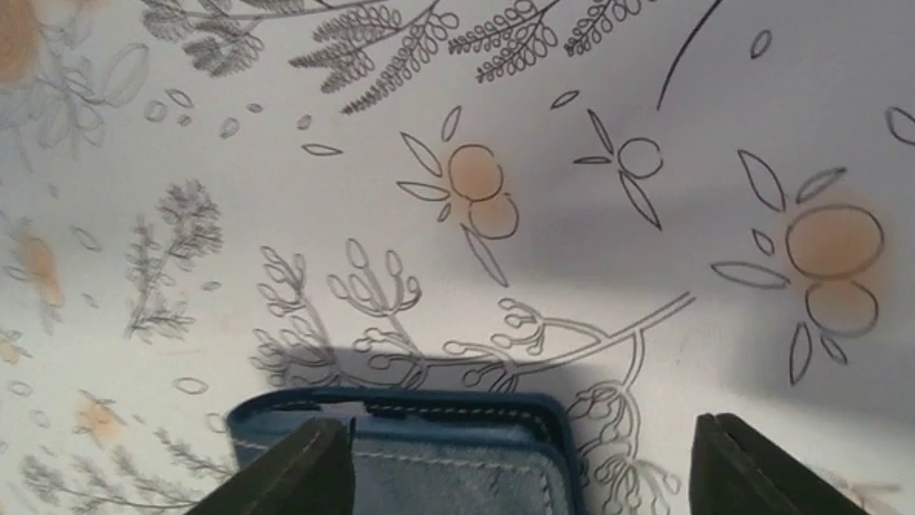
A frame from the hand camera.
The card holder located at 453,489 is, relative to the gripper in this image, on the left.
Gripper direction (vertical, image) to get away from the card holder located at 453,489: up.
